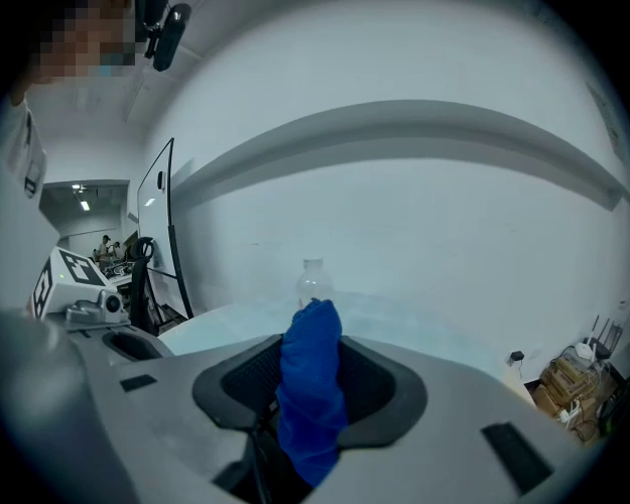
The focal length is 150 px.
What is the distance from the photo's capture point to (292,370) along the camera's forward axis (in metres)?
0.074

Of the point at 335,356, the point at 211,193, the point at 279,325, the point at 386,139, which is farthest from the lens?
the point at 211,193

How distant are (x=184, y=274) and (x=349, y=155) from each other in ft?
5.791

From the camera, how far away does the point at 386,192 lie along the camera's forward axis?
552mm

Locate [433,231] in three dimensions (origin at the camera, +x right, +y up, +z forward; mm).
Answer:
(460, 84, 503)

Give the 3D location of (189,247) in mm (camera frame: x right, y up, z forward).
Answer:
(-1147, 52, 1151)

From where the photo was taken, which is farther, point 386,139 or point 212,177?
point 212,177

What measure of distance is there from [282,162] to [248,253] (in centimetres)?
54.3

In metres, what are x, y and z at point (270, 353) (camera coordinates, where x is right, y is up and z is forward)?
(-0.026, -0.060, 0.078)

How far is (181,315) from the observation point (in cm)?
152.9

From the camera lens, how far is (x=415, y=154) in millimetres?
484

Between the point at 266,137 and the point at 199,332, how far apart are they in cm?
81.0

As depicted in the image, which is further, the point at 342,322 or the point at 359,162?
the point at 359,162

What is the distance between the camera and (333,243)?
66.7cm

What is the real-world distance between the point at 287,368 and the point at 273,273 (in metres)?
0.771

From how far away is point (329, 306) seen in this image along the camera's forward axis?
0.096 m

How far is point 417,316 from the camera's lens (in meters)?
0.433

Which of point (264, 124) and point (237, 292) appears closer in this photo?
point (264, 124)

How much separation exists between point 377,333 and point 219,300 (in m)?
1.197

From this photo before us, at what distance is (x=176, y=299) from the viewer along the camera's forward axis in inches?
59.22

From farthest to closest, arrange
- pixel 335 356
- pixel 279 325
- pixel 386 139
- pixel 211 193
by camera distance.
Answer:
1. pixel 211 193
2. pixel 386 139
3. pixel 279 325
4. pixel 335 356

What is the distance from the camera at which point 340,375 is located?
3.13 inches

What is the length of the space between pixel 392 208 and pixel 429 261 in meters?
0.259
